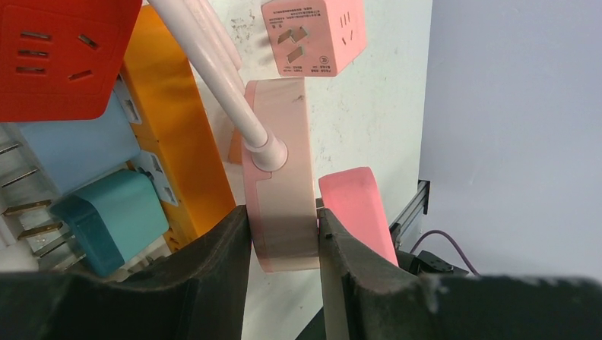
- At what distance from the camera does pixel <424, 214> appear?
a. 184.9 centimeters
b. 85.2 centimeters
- b.
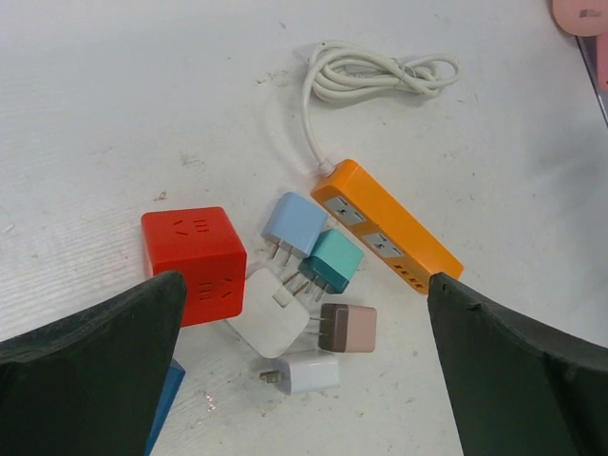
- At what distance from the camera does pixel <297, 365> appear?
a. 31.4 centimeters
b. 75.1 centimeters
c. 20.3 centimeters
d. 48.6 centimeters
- a.
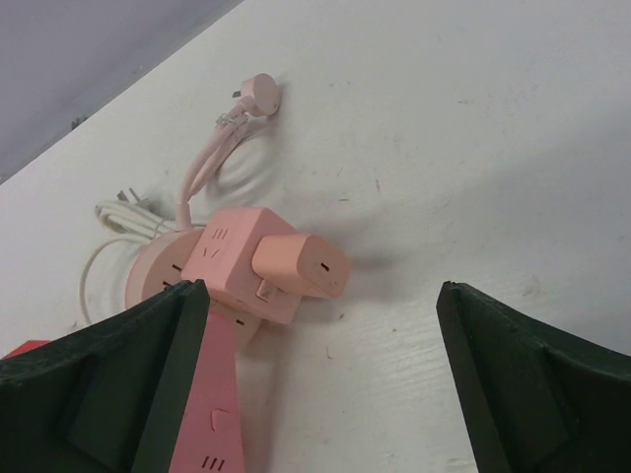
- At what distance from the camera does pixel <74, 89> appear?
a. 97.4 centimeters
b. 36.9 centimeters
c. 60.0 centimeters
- c.
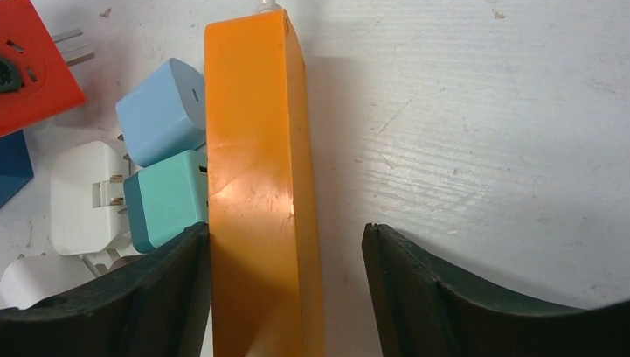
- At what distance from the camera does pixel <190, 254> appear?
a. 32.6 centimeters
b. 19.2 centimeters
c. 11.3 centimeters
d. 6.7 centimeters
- c.
